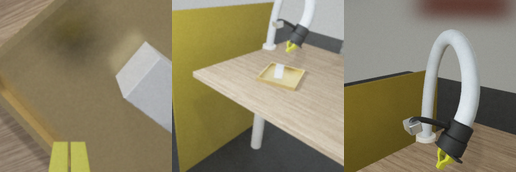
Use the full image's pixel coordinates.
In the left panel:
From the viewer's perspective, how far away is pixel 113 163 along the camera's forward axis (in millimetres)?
321

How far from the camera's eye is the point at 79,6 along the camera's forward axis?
0.879ft

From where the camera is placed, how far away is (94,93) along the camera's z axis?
0.296 metres

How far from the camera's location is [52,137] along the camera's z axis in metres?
0.310
